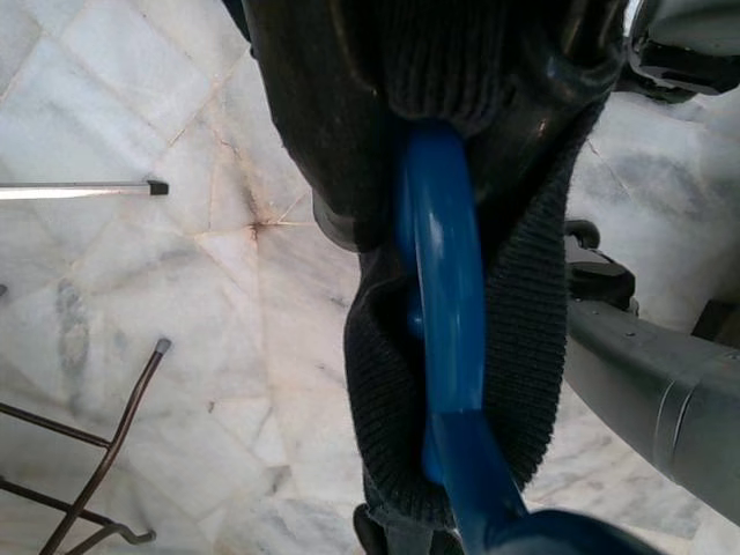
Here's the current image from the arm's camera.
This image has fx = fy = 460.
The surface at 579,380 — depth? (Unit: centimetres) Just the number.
32.9
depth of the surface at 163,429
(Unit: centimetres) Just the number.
108.7
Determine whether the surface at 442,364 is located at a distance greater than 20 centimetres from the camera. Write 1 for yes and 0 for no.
0
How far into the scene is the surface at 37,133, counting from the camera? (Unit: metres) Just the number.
0.876
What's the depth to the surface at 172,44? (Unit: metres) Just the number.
0.779
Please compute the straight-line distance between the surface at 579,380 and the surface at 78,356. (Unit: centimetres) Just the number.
109.5
